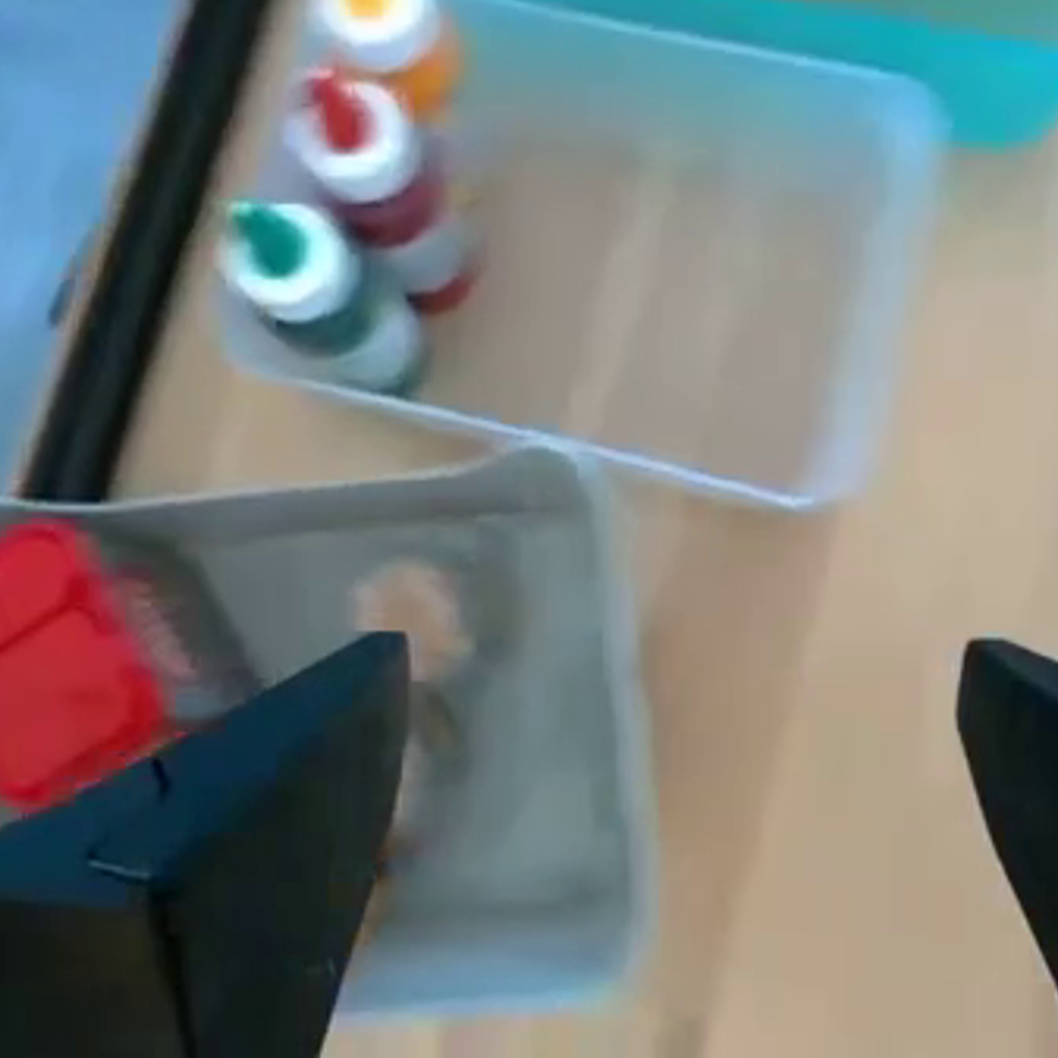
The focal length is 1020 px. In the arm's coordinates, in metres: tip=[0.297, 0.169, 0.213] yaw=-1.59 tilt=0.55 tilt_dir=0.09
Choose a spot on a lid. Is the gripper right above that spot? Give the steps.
Lid: at (23, 635)
Going straight down, the gripper lands at: (665, 697)
Error right in the image ≈ -0.160 m
Error up in the image ≈ 0.014 m
Image right, in the arm's axes = (cos(yaw), sin(yaw)) = (cos(-1.59), sin(-1.59)) = (-0.019, -1.000)
Image up, in the arm's axes = (-sin(yaw), cos(yaw)) = (1.000, -0.019)
Move = error right · image right + error up · image up = -0.160 · (-0.019, -1.000) + 0.014 · (1.000, -0.019) = (0.017, 0.160) m
New position = tip + move = (0.297, 0.169) + (0.017, 0.160) = (0.314, 0.329) m
Distance to move = √(0.017² + 0.160²) = 0.161 m
Lined up (within 0.02 m)? 0.161 ≥ 0.02, so no
